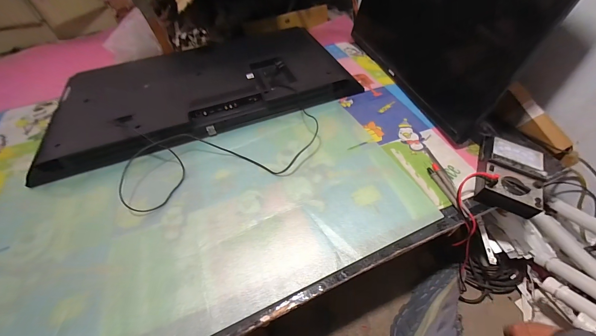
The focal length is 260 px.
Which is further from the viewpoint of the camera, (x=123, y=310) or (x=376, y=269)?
(x=376, y=269)

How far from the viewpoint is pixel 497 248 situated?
64.2cm

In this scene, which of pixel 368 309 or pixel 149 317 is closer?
pixel 149 317

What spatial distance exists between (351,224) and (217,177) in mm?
336

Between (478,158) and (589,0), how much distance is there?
36.6cm

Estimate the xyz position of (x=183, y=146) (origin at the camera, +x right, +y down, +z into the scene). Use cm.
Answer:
(-29.5, -5.6, 67.1)

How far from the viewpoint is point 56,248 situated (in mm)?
570

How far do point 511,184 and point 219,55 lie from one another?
0.961m

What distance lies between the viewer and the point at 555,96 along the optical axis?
631 mm

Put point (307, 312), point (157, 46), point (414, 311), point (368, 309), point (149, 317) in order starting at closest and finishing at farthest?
point (149, 317)
point (414, 311)
point (307, 312)
point (368, 309)
point (157, 46)

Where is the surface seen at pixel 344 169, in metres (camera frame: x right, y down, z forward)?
(0.112, 0.003, 0.622)

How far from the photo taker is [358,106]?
772mm

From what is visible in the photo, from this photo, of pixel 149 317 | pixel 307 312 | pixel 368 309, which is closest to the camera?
pixel 149 317

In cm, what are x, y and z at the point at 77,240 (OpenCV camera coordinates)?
(-50.0, 16.4, 58.9)

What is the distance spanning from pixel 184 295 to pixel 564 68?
37.55 inches

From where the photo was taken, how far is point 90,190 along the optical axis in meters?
0.662

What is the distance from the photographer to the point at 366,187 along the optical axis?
583 millimetres

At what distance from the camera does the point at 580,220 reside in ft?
1.987

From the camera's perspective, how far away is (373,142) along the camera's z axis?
669mm

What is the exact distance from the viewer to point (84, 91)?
0.924m

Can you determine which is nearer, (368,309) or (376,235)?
(376,235)

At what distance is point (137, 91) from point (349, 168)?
0.673 metres

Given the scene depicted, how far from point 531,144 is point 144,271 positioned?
94.0cm
